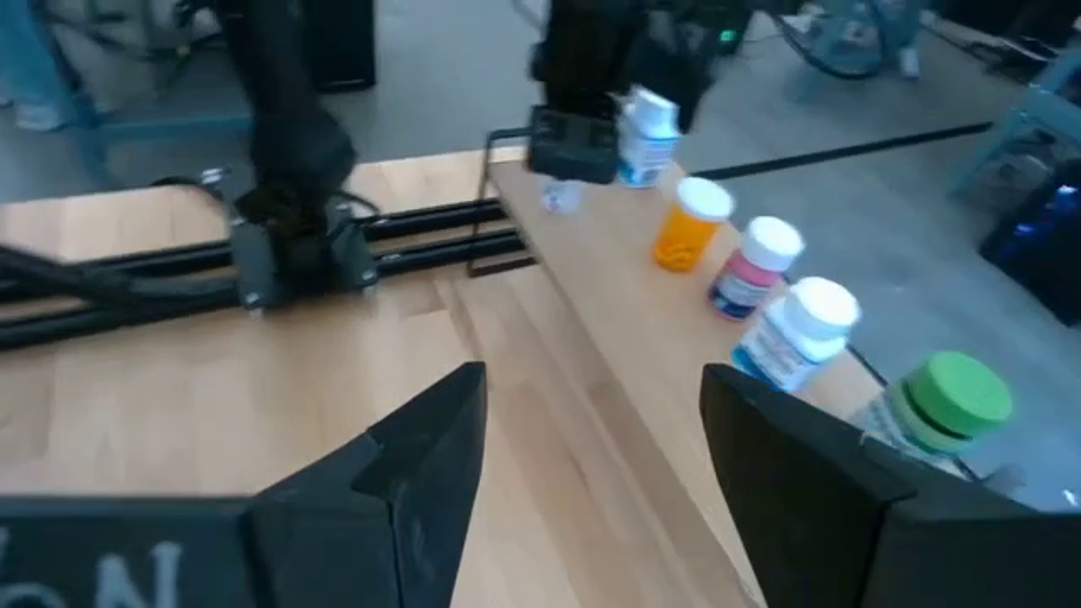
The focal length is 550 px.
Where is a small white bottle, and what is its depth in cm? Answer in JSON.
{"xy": [798, 336], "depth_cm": 34.0}
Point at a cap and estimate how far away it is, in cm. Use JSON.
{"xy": [706, 203], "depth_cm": 40.7}
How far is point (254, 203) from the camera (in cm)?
45.4
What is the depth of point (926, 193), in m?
2.461
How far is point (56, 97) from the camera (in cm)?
148.6
